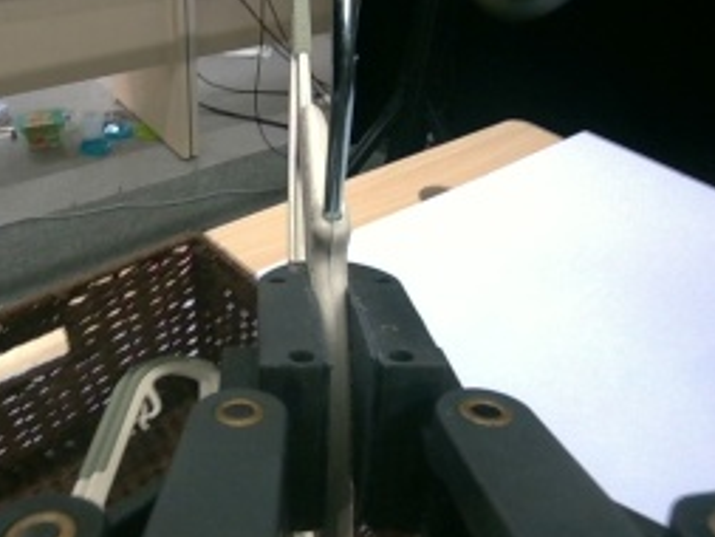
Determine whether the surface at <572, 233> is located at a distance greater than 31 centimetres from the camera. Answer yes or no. yes
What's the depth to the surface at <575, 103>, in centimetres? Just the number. 129.6
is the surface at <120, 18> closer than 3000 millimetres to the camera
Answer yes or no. yes
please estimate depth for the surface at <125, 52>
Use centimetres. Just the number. 146.9
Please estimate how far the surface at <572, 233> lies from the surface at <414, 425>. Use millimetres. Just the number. 581
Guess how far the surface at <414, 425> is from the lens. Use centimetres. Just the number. 8.0
